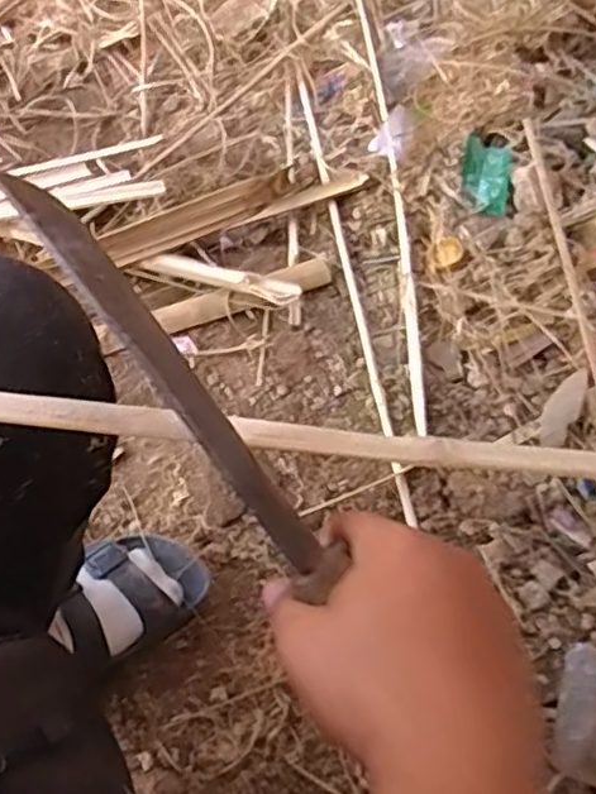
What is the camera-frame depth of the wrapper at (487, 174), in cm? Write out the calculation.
Opposite edges: (488, 142), (484, 215)
Real size across the line of sight ≈ 9.3 cm
Apparent size = √((488 - 484)² + (215 - 142)²) = 73 px
Focal length ≈ 760 px
Distance from the camera = focal length × real size / apparent size = 760 × 9.3 / 73 = 96.8 cm
